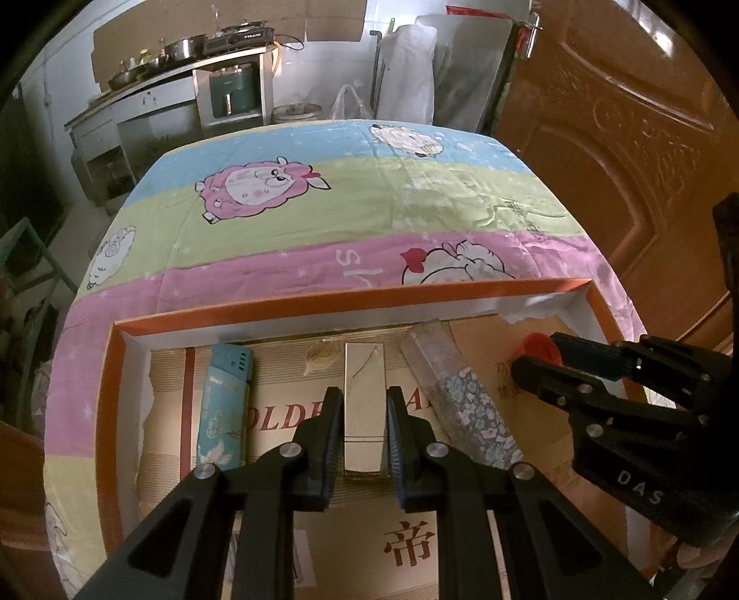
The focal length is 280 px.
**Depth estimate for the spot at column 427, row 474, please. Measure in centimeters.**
7cm

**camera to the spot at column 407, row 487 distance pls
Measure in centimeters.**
7cm

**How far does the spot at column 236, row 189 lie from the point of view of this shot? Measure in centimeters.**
22cm

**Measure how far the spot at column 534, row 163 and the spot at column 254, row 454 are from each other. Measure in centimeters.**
87cm

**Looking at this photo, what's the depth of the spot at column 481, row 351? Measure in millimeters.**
148mm

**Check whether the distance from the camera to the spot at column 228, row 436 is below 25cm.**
yes

